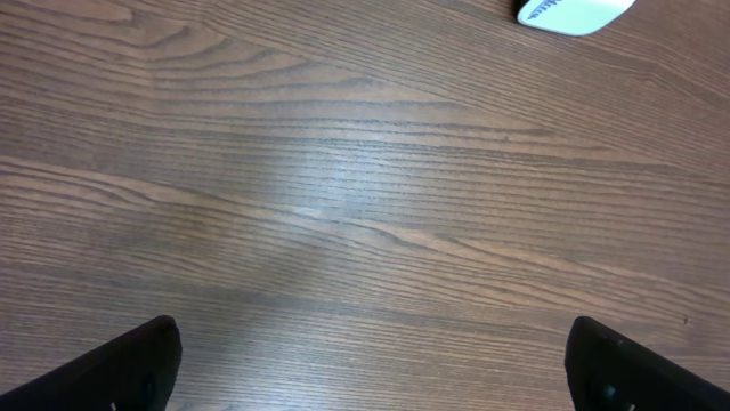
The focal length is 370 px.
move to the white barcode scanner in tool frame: 19 cm to the right, 8 cm up and 30 cm forward
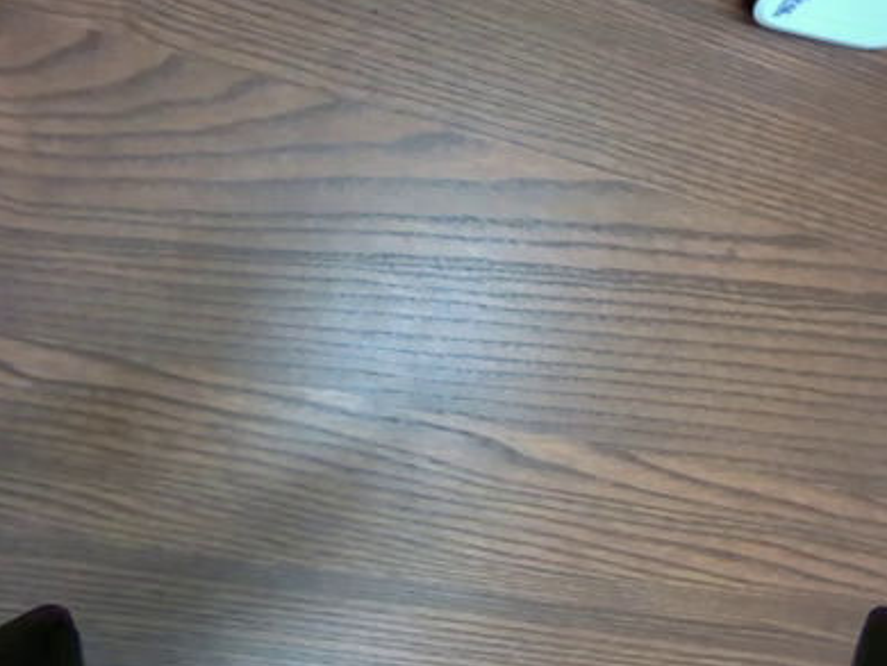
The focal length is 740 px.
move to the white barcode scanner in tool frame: 18 cm to the right, 8 cm up and 30 cm forward
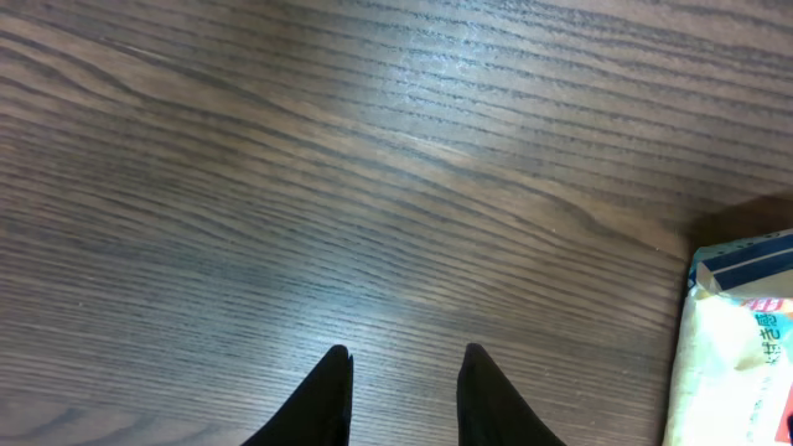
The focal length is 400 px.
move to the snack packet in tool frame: 18 cm to the right, 10 cm down and 8 cm forward
